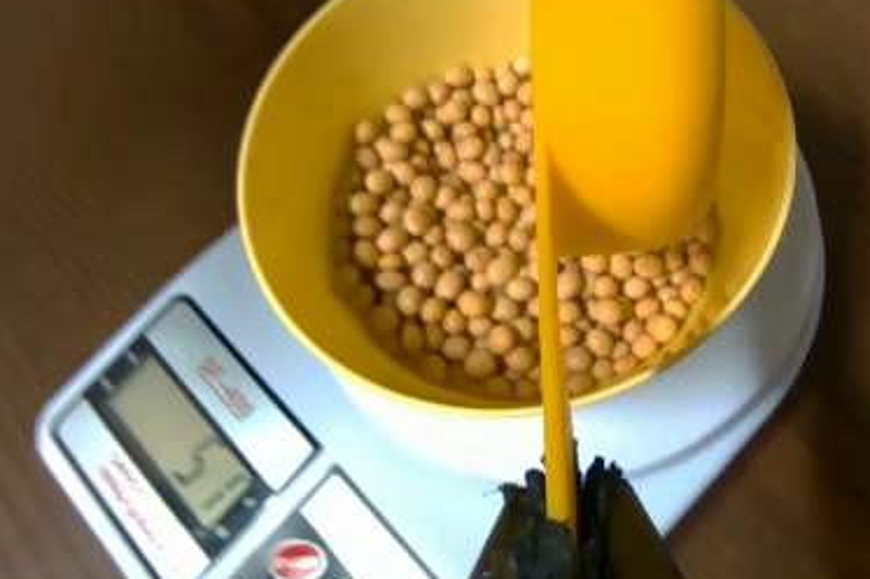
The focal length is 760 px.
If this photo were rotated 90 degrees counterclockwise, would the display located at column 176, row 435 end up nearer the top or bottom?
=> Bottom
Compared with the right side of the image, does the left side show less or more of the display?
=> More
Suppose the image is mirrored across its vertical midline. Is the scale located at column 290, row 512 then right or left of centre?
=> Right
